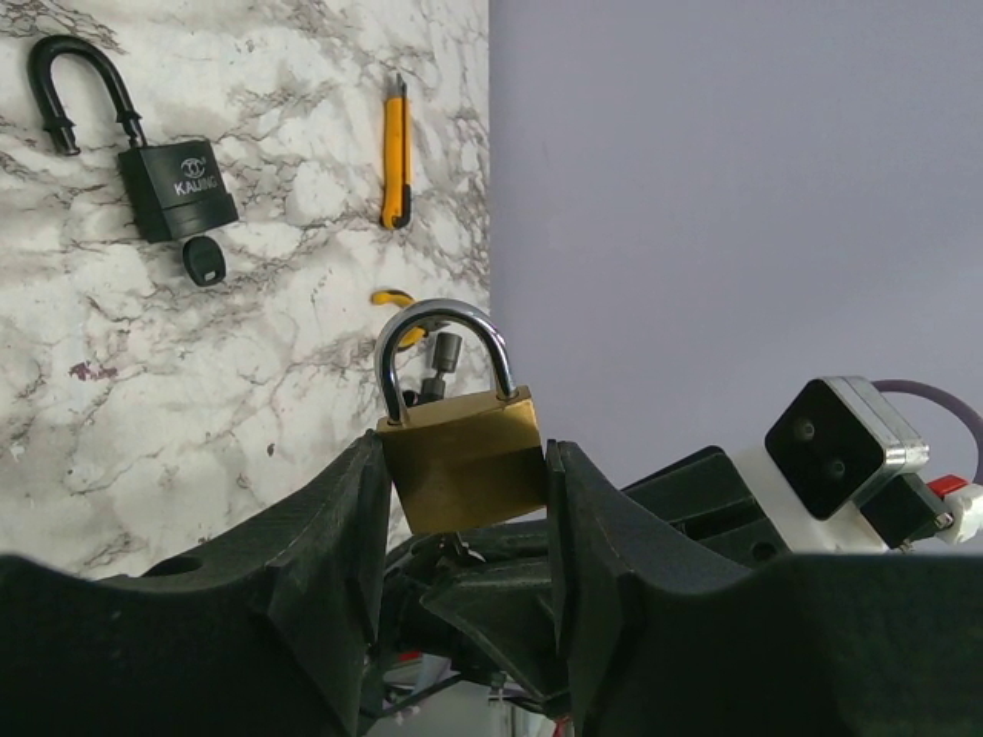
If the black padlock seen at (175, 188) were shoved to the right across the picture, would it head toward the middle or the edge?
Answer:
The middle
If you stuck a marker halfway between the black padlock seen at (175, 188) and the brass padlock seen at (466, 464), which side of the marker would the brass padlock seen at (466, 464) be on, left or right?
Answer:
Right
